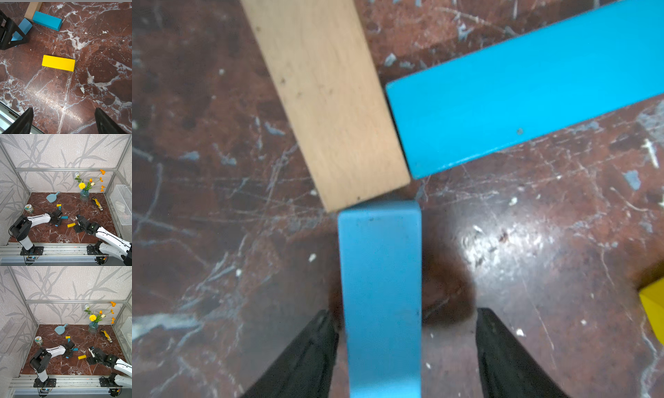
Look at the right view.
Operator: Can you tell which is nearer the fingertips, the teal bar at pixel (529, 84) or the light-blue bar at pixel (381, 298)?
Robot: the light-blue bar
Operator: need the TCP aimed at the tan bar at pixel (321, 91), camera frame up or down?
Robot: up
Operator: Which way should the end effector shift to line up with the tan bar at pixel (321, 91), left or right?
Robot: left
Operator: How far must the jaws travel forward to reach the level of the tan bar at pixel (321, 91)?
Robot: about 1.3 centimetres
